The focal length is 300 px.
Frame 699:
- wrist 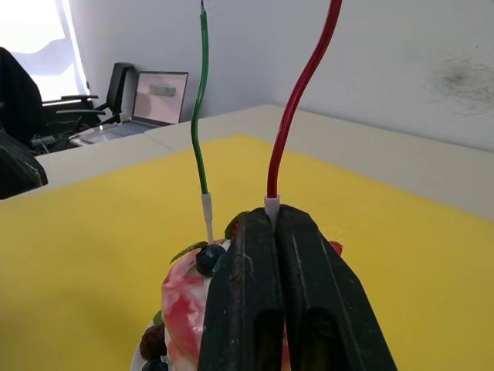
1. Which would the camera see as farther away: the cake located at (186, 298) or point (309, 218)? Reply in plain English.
The cake located at (186, 298) is more distant.
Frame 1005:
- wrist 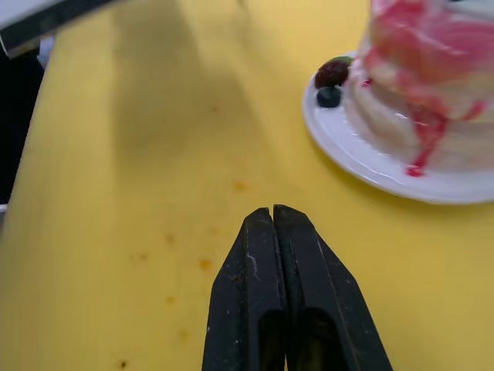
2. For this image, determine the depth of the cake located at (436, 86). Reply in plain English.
It's roughly 11.4 cm from the lens.
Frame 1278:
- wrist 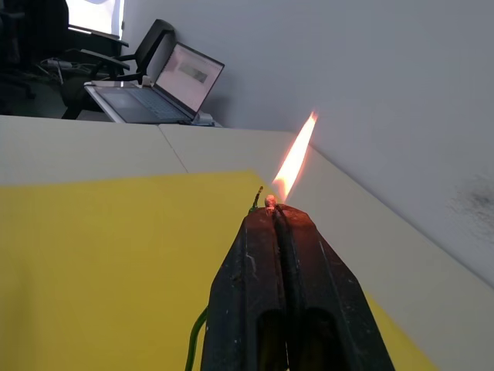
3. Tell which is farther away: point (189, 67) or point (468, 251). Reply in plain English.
It's point (189, 67).
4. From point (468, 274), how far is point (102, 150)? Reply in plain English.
~62.3 cm
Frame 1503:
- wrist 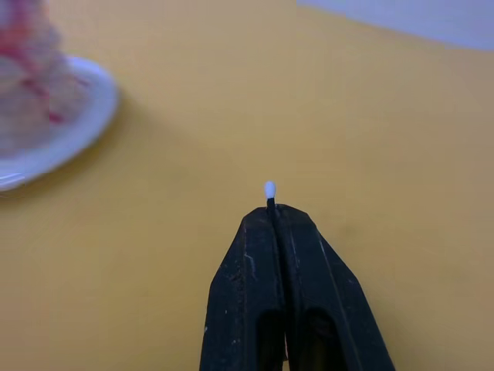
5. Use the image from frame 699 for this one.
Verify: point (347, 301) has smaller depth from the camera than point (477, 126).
yes
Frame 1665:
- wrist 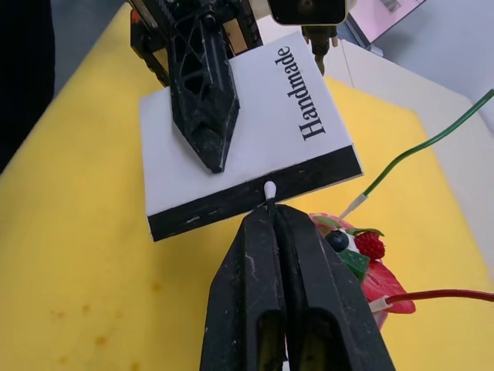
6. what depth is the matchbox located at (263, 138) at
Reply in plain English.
I'd estimate 12.9 cm.
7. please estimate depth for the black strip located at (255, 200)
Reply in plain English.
Roughly 12.3 cm from the viewpoint.
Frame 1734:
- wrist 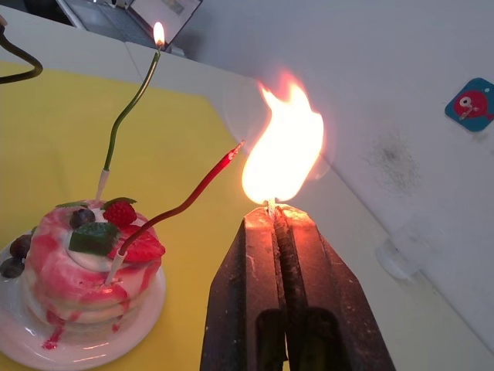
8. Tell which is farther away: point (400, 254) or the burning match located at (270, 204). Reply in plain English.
Point (400, 254), by depth.
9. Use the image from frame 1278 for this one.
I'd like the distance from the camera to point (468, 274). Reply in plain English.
The depth is 49.2 cm.
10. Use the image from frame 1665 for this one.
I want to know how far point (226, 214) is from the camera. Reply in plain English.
Approximately 12.5 cm.
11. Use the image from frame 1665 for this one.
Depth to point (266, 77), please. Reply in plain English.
Around 14.1 cm.
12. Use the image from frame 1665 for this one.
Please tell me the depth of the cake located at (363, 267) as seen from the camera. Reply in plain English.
17.6 cm or so.
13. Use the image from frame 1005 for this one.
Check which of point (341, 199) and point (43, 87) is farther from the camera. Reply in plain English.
Farther: point (43, 87)
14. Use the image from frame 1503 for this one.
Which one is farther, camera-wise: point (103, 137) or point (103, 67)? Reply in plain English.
The more distant is point (103, 67).
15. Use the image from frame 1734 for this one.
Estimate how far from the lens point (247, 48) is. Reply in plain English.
I'd say 95.1 cm.
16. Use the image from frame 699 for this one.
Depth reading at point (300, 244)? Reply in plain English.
I'd say 7.4 cm.
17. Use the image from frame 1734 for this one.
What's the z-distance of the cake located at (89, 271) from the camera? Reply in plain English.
That's 18.2 cm.
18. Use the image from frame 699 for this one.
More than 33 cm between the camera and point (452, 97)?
yes
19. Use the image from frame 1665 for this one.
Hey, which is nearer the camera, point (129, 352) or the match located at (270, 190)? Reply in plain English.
Going with the match located at (270, 190).
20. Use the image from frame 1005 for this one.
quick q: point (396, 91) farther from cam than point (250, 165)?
no
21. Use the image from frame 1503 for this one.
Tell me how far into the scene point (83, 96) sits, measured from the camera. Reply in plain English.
16.3 cm.
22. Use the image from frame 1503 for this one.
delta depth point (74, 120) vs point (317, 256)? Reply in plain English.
Something like 8.2 cm.
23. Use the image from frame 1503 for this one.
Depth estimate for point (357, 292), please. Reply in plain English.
It's 6.5 cm away.
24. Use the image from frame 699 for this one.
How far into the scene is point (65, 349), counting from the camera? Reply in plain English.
18.4 cm or so.
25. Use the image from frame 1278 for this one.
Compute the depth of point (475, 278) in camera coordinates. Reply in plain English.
The depth is 49.3 cm.
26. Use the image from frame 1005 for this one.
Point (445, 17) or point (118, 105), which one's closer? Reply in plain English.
Point (445, 17), I think.
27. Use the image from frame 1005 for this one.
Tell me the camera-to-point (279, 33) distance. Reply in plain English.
The depth is 24.2 cm.
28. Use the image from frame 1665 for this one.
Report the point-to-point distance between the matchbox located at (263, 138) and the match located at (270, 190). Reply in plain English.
Around 2.5 cm.
